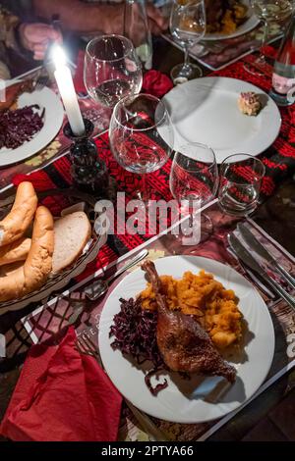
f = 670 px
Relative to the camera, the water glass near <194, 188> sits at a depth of 1126 mm.
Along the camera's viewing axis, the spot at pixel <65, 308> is 1076 mm out.
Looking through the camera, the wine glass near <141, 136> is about 1091 mm away.
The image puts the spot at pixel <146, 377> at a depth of 973 mm.
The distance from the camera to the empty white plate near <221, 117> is 1294 mm.
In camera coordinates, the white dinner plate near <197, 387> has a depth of 964 mm.
